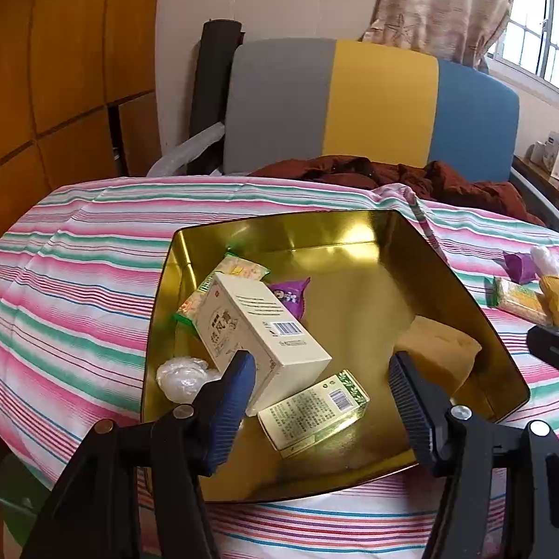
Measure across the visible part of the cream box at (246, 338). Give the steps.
Actual span ≈ 6.7 cm
Edges: (213, 361), (289, 311)
Span in the image = √((289 − 213)² + (361 − 311)²) = 91 px
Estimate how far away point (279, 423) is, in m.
0.162
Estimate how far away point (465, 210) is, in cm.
50.8
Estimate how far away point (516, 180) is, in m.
0.869
